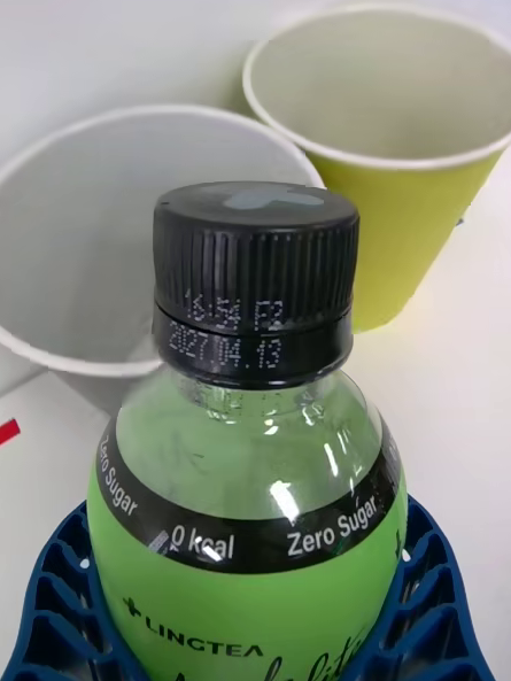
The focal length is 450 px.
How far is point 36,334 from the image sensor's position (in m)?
0.305

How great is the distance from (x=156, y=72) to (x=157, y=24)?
30mm

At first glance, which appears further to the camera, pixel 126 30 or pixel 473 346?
pixel 473 346

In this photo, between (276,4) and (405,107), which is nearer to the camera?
(276,4)

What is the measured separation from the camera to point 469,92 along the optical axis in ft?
1.213

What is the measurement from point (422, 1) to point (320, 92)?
5.62 inches

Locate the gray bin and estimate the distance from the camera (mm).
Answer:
[100, 242], 348 mm

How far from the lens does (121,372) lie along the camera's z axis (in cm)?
19.6

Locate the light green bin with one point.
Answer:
(401,151)

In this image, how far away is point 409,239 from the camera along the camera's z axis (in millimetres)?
335

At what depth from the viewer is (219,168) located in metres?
0.315

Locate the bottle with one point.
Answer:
(252, 484)

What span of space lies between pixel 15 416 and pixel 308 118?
1.309 ft

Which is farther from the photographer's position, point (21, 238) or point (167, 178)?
point (167, 178)

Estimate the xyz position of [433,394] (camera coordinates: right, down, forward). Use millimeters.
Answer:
(171, 52, 436)

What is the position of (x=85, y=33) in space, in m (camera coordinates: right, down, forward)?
(-0.108, -0.194, 0.279)

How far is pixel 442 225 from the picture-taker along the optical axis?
1.102ft

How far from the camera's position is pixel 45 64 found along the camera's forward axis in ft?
0.909

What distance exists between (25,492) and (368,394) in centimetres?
32.6

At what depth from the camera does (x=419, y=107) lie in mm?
407
